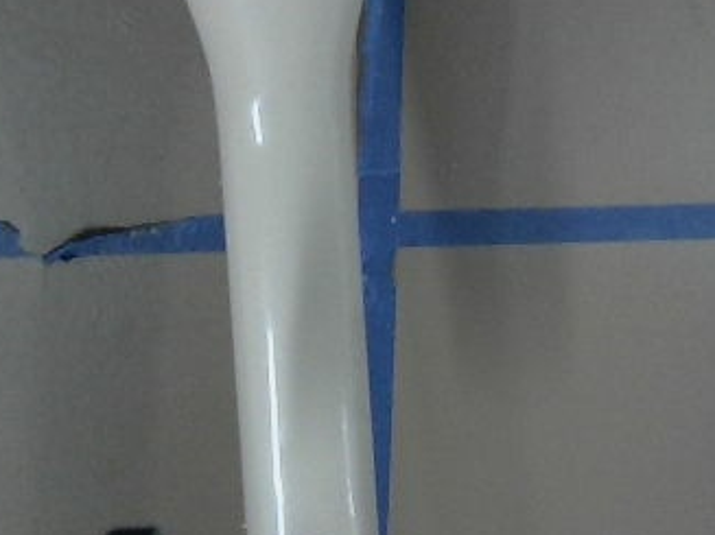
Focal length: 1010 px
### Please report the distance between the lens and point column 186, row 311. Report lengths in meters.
around 0.251 m

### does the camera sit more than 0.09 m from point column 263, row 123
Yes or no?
yes

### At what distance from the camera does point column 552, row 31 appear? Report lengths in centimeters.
around 22.2 cm

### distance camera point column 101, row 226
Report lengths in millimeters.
around 238 mm

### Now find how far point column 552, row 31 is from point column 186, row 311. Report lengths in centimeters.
around 11.0 cm

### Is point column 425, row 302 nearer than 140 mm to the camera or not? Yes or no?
no

